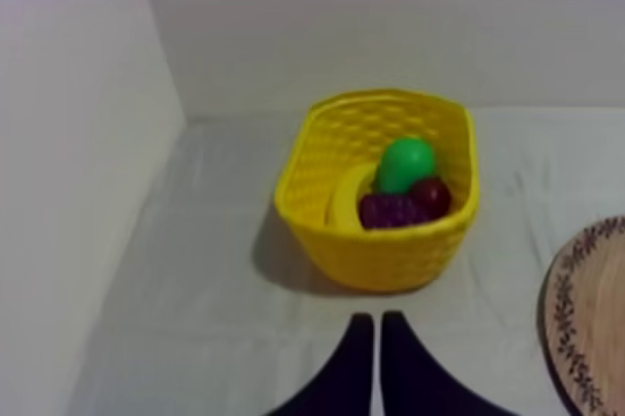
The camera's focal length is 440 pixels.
I need the width of the pear at 405,164. In inches, please. Use a full sentence.

Side to side, the width of the pear at 405,164 is about 2.5 inches.

Next, the distance between the banana at 348,198 and the pear at 405,164. In inches, please. Reply in plain English.

Straight-line distance, the banana at 348,198 to the pear at 405,164: 3.0 inches.

What is the distance between the camera and the grapes at 391,211, in inches? Use a full sentence.

The distance from the camera to the grapes at 391,211 is 18.0 inches.

hey which is further back, the basket at 377,263 or the small red fruit at 430,194
Use a full sentence.

Between the basket at 377,263 and the small red fruit at 430,194, the one lying at greater depth is the small red fruit.

Compared to 10 inches, is the basket at 377,263 wider? (yes/no)

No

